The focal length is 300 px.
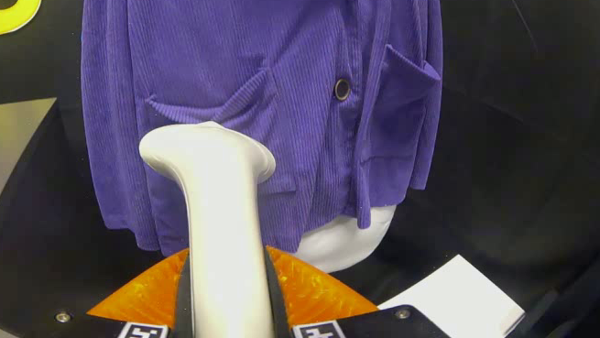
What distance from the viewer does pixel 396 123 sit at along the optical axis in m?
0.337

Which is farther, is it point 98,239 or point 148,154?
point 98,239

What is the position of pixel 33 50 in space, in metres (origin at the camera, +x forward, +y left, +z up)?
(0.486, 0.677, 0.330)

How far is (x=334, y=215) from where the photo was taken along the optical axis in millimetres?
363

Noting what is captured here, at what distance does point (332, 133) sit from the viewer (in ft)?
0.976

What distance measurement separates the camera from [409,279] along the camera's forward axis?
868mm

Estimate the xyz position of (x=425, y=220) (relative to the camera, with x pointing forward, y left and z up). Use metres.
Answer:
(0.856, -0.389, -0.189)

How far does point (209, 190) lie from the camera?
13.5cm

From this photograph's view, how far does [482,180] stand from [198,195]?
2.495ft

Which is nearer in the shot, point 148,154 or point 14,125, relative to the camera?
point 148,154

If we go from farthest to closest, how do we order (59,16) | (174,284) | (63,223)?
(59,16) > (63,223) > (174,284)

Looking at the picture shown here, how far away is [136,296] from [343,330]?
74 mm

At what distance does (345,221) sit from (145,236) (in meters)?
0.246

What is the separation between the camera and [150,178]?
0.259 m

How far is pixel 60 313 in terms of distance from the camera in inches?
2.37

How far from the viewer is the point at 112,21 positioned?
18.0cm

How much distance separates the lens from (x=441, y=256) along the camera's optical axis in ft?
2.694

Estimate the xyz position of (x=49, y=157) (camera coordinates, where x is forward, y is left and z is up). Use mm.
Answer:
(221, 243, 3)

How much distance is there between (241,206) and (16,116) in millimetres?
290

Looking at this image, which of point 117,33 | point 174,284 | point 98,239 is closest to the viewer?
point 174,284

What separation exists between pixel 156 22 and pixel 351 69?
0.186 meters

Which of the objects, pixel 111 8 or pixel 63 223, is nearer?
pixel 111 8

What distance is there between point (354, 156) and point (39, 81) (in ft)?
2.633
